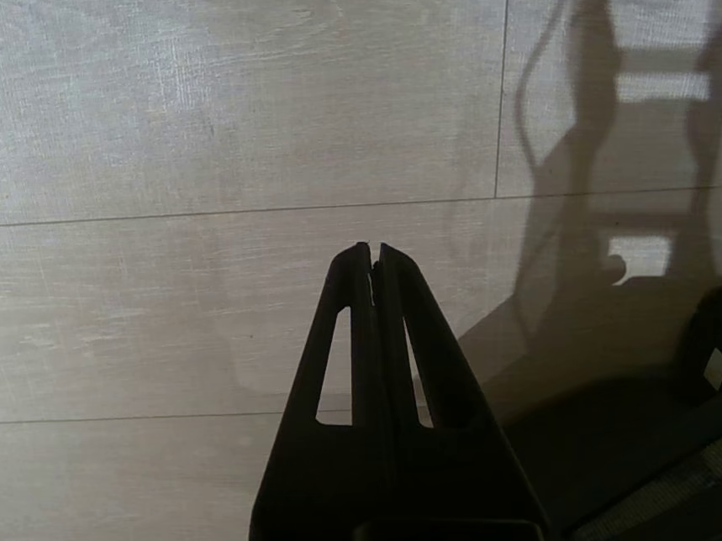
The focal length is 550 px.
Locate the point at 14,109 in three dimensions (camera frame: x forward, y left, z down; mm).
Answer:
(395, 260, -121)

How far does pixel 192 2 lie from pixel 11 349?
0.338 meters

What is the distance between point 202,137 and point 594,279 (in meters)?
0.337

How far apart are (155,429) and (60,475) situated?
121 millimetres

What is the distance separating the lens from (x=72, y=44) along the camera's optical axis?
1.248ft

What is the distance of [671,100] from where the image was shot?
41.7cm

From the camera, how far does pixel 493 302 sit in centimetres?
47.4

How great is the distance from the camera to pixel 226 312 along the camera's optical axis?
0.466 m

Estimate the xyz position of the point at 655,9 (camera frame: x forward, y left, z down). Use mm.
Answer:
(393, -201, -179)

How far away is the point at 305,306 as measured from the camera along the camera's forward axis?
1.528ft

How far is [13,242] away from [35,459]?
0.232 m

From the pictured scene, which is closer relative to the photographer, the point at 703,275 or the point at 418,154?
the point at 418,154

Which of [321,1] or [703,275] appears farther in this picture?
[703,275]

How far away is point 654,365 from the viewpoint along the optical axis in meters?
0.504

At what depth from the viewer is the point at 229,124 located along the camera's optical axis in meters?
0.407

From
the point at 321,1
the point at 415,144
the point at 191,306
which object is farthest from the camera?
the point at 191,306

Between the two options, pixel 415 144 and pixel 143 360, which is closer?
pixel 415 144

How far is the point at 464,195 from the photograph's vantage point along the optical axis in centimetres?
43.7

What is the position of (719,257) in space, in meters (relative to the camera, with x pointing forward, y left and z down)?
(0.468, -0.293, -0.010)

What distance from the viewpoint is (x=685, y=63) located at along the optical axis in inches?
16.03

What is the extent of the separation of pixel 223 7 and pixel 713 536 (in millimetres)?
420

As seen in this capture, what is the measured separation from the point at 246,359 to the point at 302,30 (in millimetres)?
274

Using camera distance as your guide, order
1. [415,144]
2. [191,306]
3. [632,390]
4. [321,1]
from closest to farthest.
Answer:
[321,1]
[415,144]
[191,306]
[632,390]
